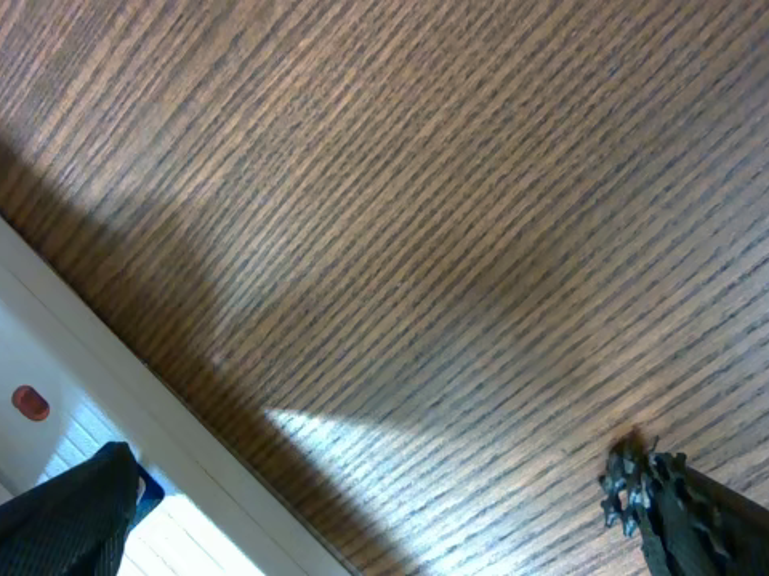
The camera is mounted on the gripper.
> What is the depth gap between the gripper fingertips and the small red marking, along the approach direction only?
Approx. 0.8 cm.
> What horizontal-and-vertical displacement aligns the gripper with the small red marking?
Left: 6.8 cm; up: 1.0 cm.
